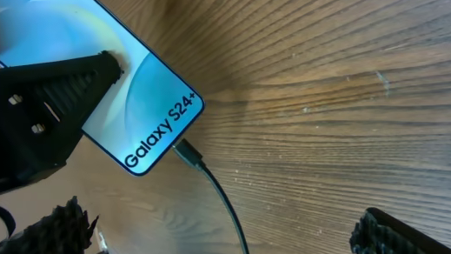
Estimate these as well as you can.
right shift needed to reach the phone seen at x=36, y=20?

no

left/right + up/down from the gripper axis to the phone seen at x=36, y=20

left 5.2in, up 2.1in

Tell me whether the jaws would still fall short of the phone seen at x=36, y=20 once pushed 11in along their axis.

no

